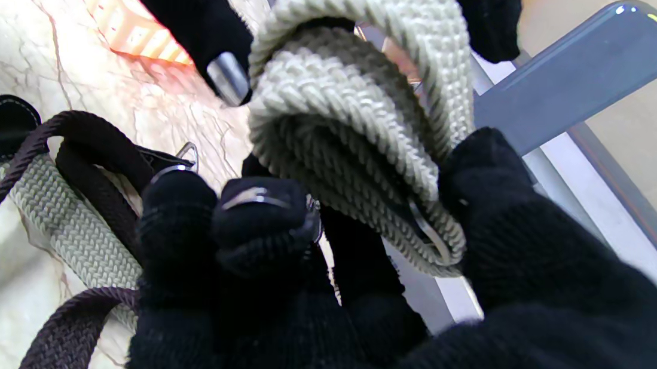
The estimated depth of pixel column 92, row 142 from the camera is eight inches.
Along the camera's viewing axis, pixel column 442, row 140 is four inches out.
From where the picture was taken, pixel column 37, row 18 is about ten inches away.
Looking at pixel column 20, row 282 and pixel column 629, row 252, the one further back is pixel column 629, row 252.
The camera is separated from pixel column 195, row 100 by fifteen inches.
